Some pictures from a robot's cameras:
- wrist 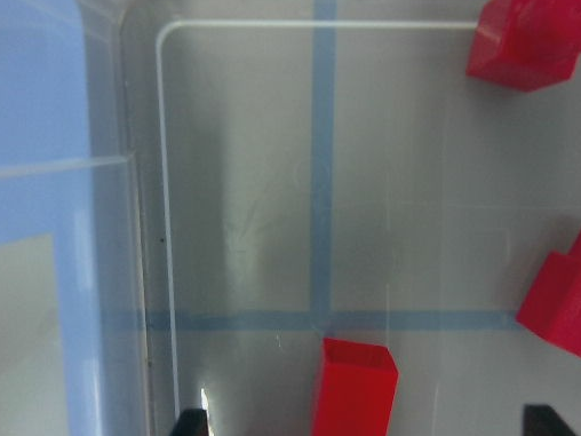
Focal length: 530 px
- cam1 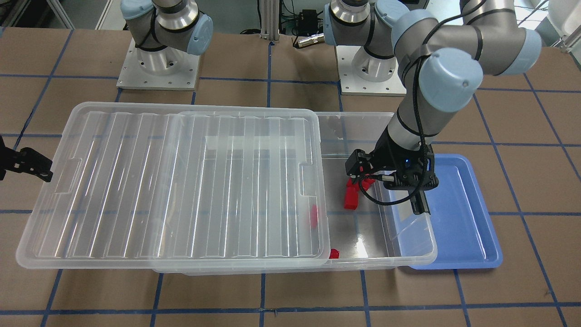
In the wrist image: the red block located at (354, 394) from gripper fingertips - 94 mm.
